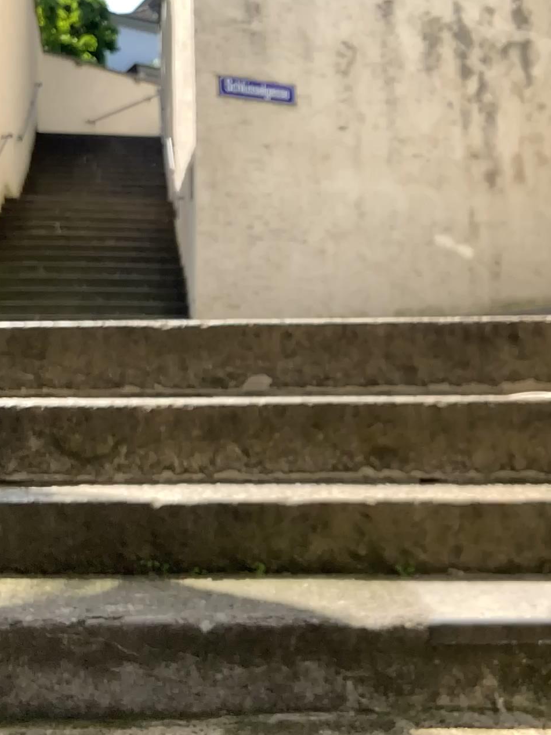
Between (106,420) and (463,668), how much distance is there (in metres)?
0.96

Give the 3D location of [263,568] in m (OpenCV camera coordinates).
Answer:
(-0.02, 0.38, 1.78)

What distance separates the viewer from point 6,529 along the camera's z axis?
178 cm

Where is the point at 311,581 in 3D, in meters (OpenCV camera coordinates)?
(0.07, 0.39, 1.71)

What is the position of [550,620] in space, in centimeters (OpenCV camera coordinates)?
(43, 40, 148)

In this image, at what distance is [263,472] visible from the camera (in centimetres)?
203

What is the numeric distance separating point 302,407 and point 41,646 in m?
0.80

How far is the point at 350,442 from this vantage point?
80.8 inches

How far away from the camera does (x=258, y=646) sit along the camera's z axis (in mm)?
1492

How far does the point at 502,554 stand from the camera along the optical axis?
1750 millimetres

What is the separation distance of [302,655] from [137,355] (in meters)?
1.04

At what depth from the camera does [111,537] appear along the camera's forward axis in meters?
1.79

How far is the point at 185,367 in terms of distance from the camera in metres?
2.32

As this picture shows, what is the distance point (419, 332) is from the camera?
229 cm

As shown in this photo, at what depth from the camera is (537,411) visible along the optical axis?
2.02 metres
